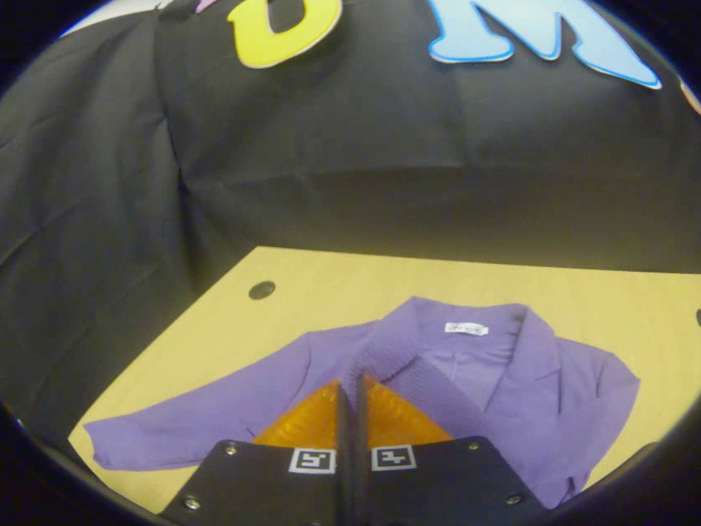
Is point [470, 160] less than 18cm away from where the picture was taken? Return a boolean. false
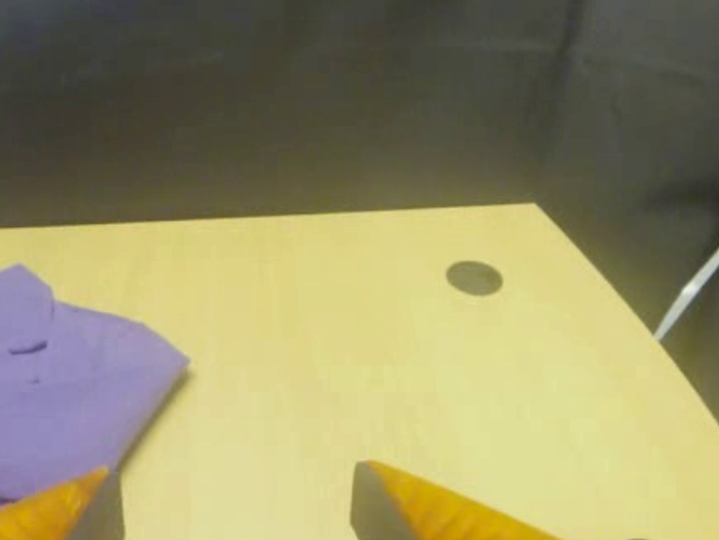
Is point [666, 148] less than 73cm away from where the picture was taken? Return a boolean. true
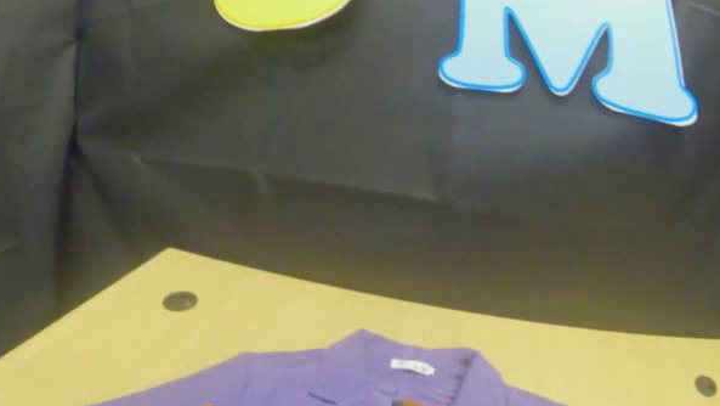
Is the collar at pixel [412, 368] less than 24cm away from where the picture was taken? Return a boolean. false
